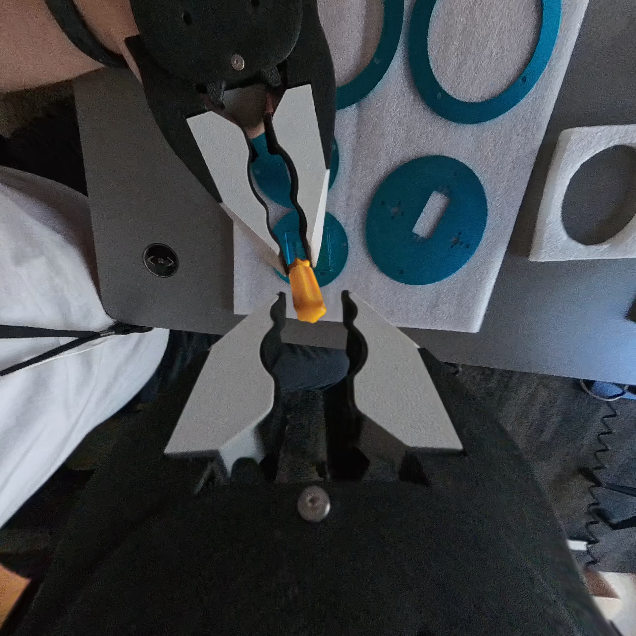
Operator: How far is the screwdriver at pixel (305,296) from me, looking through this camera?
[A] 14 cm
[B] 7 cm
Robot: [A]
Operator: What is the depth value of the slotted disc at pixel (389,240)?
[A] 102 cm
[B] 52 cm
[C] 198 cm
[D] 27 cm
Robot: [D]
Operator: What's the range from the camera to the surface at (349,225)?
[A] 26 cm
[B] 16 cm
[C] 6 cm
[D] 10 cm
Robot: [A]
